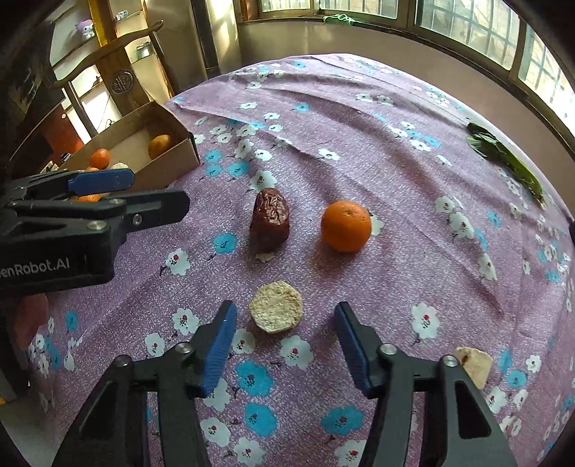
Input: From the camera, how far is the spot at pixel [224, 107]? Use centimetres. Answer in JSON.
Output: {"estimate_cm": 27.2}
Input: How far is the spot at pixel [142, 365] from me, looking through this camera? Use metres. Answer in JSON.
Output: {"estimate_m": 0.064}
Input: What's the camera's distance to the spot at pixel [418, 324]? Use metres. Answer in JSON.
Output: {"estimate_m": 0.119}
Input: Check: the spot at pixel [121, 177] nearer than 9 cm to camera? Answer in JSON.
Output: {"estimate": false}
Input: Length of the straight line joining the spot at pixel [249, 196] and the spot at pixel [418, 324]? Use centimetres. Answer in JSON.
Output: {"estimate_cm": 16.0}
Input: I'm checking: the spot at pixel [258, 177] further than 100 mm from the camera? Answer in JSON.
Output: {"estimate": true}
